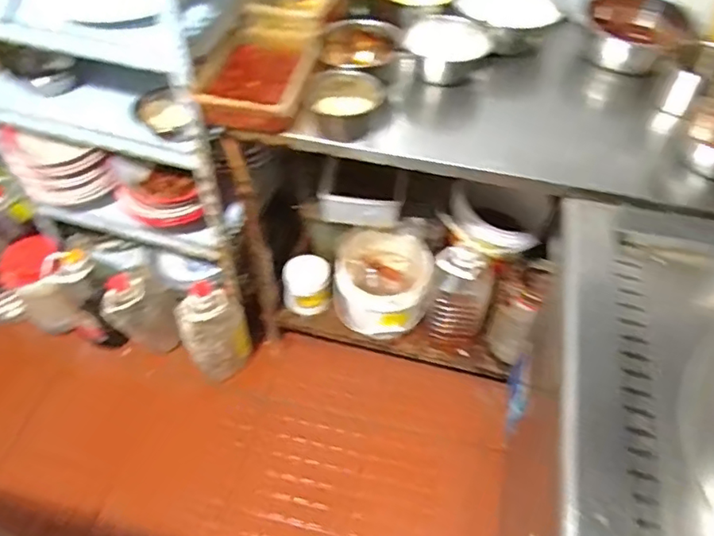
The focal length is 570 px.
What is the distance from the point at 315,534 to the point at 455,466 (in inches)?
15.75

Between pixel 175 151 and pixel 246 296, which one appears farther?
pixel 246 296

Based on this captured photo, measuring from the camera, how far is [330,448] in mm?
1575

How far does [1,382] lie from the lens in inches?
66.65

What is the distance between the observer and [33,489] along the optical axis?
5.005 feet

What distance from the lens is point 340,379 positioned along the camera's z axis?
5.372 feet

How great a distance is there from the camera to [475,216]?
152.4cm

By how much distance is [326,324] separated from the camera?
1.62 meters

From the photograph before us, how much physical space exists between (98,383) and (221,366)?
431mm

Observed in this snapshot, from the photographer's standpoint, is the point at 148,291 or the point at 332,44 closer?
the point at 332,44

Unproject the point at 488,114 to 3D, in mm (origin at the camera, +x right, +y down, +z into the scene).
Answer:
(325, -379, 1396)

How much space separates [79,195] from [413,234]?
0.86m

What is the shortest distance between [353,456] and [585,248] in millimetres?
935

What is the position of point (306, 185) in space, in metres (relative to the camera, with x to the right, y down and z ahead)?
(-0.155, -0.251, 1.728)

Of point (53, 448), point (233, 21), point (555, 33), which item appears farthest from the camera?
point (53, 448)

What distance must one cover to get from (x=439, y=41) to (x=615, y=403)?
0.78 m

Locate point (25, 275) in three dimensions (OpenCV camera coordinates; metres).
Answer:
(-0.945, 0.022, 1.611)

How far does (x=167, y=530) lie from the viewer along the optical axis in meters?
1.46

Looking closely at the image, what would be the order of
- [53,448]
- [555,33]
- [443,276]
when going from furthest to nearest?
[53,448], [443,276], [555,33]

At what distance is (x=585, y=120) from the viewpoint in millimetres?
1327

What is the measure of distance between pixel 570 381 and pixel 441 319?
0.76 meters

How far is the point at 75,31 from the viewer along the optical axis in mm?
1159
